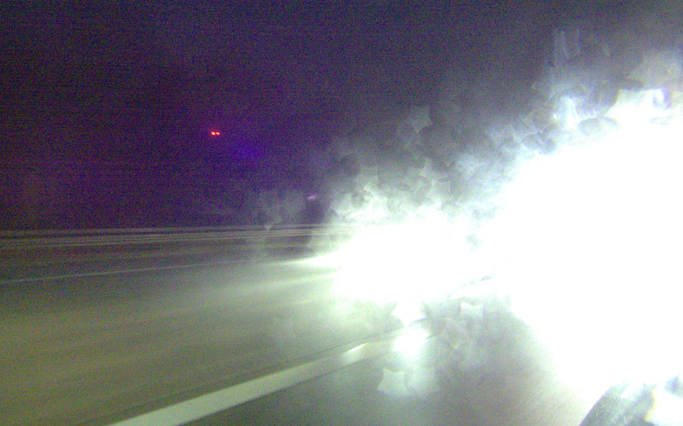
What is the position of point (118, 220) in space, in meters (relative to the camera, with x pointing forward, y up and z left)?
(16.64, -0.32, 10.51)

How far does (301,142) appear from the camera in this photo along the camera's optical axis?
2717cm

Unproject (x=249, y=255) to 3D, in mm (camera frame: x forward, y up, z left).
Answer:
(11919, -1365, 3081)

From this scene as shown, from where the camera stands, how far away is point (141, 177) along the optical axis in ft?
60.1

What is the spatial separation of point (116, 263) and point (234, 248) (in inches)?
177

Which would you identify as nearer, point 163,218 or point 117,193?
point 117,193

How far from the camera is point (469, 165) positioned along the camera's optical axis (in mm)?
43440

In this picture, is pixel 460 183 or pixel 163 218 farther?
pixel 460 183

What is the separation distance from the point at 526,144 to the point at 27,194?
154 ft

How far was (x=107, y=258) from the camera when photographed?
11.1m

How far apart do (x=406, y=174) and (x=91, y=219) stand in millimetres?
22699

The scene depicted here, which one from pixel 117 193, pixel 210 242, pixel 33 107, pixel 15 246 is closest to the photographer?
pixel 15 246

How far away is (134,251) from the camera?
11.9m

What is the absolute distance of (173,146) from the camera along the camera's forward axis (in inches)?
827

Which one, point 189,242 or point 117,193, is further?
point 117,193

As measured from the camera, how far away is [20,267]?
31.8ft

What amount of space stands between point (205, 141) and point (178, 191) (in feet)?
17.5

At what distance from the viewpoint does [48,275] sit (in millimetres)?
7959

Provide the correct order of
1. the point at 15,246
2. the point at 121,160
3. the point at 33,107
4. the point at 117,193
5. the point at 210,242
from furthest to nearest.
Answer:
the point at 121,160 > the point at 33,107 > the point at 117,193 > the point at 210,242 > the point at 15,246

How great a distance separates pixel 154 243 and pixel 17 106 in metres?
8.31

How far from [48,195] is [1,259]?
10.9 meters

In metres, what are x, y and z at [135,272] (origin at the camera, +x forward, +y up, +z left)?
(8.39, -1.37, 4.88)

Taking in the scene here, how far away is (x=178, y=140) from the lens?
2152 centimetres
